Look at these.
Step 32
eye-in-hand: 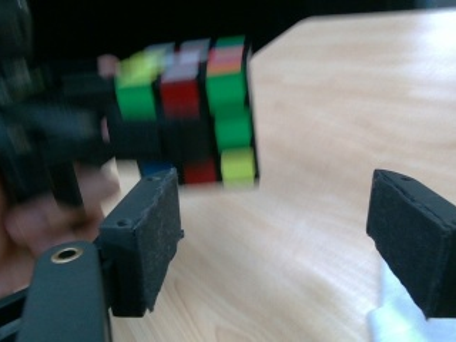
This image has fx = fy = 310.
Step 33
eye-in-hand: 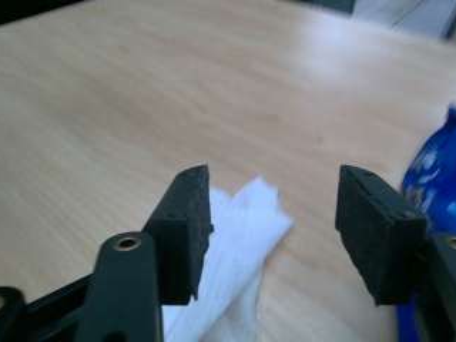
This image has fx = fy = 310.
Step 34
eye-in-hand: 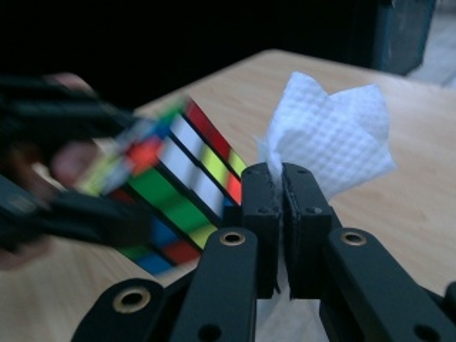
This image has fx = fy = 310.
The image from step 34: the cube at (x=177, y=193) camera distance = 13 centimetres
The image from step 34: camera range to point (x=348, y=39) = 122 centimetres
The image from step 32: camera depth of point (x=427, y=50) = 34 centimetres
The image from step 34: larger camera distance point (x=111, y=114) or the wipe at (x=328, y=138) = Point (x=111, y=114)
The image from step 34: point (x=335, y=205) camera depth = 28 centimetres
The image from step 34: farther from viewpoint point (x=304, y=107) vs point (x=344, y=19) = Point (x=344, y=19)
